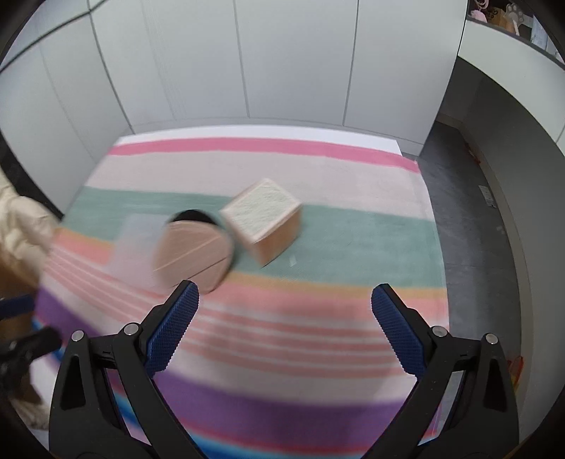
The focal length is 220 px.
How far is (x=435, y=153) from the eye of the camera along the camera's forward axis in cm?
98.5

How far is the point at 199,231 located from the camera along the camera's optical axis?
0.539 ft

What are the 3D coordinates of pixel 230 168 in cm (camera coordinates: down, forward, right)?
(-7.1, 27.0, -6.9)

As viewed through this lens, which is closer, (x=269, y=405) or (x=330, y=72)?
(x=269, y=405)

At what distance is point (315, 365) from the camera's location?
14.9cm

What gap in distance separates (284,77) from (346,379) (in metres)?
1.001

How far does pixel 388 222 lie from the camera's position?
0.221m

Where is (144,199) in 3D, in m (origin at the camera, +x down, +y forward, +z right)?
(-0.032, 0.249, -0.187)

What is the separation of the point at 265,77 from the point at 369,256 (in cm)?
92.0

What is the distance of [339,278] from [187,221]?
0.460 ft

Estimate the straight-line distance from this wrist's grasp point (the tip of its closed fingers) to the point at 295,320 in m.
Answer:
0.063

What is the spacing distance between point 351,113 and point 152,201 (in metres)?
0.926

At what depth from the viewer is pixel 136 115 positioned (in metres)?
1.042

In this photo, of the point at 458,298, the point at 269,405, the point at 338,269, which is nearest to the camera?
the point at 269,405

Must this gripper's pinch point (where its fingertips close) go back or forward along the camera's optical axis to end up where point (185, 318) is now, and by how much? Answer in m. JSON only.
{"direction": "back", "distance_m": 0.037}

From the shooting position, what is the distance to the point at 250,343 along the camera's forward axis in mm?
161

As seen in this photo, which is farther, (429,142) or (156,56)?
(429,142)

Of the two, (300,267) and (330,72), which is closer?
(300,267)

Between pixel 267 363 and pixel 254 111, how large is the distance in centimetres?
106.3

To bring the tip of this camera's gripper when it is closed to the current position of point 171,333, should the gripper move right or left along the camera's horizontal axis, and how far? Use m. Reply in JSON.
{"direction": "left", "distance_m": 0.049}

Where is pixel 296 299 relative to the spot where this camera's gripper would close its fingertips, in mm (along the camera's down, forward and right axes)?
(30, 52, 10)

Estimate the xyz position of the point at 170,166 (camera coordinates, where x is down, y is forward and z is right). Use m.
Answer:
(-0.082, 0.279, -0.166)

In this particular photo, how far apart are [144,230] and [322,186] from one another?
0.207 m

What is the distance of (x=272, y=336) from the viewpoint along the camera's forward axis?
16.4 cm

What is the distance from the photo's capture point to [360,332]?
0.162 m

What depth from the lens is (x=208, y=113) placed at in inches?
39.69

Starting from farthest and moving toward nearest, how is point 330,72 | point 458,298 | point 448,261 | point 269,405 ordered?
point 330,72 > point 448,261 > point 458,298 > point 269,405
